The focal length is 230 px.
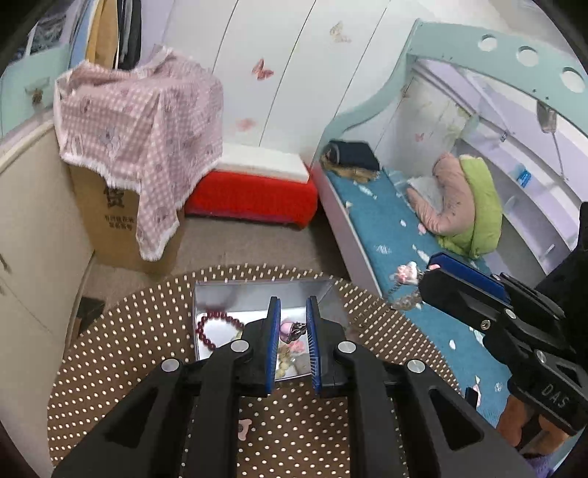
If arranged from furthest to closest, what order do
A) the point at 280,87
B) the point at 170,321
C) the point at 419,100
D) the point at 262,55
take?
the point at 419,100, the point at 280,87, the point at 262,55, the point at 170,321

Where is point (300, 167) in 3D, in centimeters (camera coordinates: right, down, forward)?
(3.1, -47.1, 130.4)

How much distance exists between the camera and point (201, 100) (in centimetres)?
77.6

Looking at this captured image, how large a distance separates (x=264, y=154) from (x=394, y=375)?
140.0 centimetres

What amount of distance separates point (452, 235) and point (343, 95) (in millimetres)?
1091

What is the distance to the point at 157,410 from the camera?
4.3 cm

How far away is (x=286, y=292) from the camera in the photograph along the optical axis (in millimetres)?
235

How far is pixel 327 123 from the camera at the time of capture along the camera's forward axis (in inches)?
52.18

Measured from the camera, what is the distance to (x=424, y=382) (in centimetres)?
5.5

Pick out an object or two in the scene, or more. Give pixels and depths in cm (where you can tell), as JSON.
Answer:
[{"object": "covered carton", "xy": [136, 121], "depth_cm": 44.9}, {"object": "blue bed", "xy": [397, 235], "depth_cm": 105.2}, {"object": "grey metal box", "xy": [257, 291], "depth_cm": 21.8}, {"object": "metal clasp", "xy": [291, 328], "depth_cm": 12.3}, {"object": "brown dotted cloth", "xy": [129, 349], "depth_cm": 17.7}, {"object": "red bead bracelet", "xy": [215, 325]}]

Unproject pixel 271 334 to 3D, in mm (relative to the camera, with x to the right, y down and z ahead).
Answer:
(-10, 36, 90)

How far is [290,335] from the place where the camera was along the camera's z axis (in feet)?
0.405

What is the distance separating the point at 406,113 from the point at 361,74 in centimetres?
45.5

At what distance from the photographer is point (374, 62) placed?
1.010 meters

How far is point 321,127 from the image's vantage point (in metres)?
1.343

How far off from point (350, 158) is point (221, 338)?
4.175ft

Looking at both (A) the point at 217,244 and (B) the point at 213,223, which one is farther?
(B) the point at 213,223

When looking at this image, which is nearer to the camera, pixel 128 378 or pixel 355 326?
pixel 128 378
